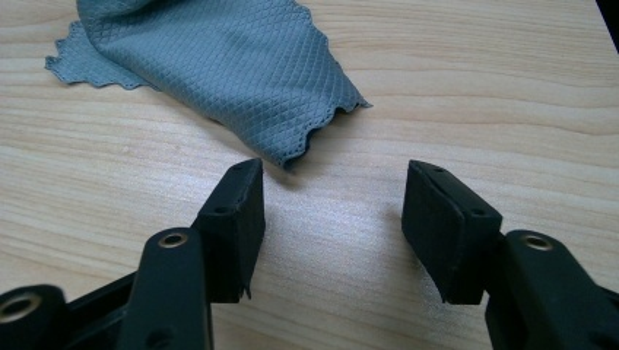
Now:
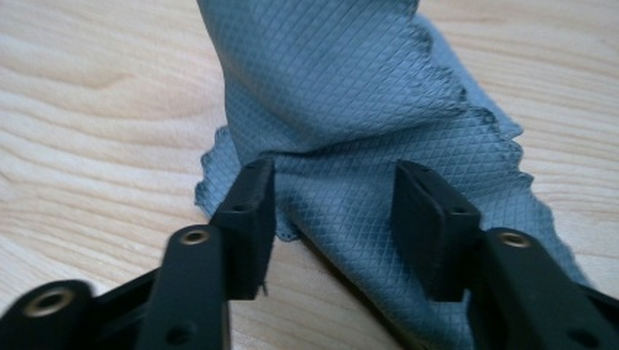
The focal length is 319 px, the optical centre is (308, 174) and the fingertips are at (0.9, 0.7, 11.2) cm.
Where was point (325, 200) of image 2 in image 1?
[154, 45]
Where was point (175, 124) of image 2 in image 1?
[34, 26]
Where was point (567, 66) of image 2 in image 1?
out of view
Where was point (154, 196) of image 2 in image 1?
[11, 75]
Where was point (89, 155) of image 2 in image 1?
out of view
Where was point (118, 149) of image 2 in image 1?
out of view
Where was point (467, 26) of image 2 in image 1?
out of view
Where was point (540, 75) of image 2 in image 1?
out of view
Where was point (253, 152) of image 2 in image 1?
[94, 20]
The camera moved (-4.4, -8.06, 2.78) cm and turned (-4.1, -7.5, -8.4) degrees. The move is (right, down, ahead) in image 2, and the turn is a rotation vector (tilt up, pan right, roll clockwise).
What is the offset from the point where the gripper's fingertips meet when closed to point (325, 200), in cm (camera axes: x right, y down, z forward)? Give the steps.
Match in image 1: (154, 45)
Lens distortion: small
Corrected for the turn = (154, 45) rotated by (4.1, 7.5, 8.4) degrees = (220, 7)
Parallax in y = 7 - 200 = -193 px
Pixels from centre = 7 - 174 = -167 px
Depth = (focal length × move down - pixels from centre × move ahead) / parallax = (319 × (-8.06) - (-167) × 2.78) / (-193) = (-2571.14 - (-464.26)) / (-193) = -2106.88 / (-193) = 10.9 cm
Right of the camera = (x - centre x) × depth / focal length = (325 - 308) × 10.9 / 319 = 0.6 cm
Down from the camera = (y - centre y) × depth / focal length = (200 - 174) × 10.9 / 319 = 0.9 cm
Offset = (right, down, depth) - fingertips = (0.6, 0.9, 10.9) - (0.9, 0.7, 11.2) = (-0.3, 0.2, -0.3) cm
Is that point where the fingertips would close? yes
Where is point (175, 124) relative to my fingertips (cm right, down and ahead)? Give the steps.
Match in image 1: (34, 26)
Lens distortion: small
Corrected for the turn = (34, 26) rotated by (4.1, 7.5, 8.4) degrees = (115, -21)
Parallax in y = -21 - 124 = -145 px
Pixels from centre = -21 - 174 = -195 px
Depth = (focal length × move down - pixels from centre × move ahead) / parallax = (319 × (-8.06) - (-195) × 2.78) / (-145) = (-2571.14 - (-542.1)) / (-145) = -2029.04 / (-145) = 14.0 cm
Right of the camera = (x - centre x) × depth / focal length = (175 - 308) × 14.0 / 319 = -5.8 cm
Down from the camera = (y - centre y) × depth / focal length = (124 - 174) × 14.0 / 319 = -2.2 cm
Offset = (right, down, depth) - fingertips = (-5.8, -2.2, 14.0) - (0.9, 0.7, 11.2) = (-6.7, -2.9, 2.8) cm
Is that point where the fingertips would close? no
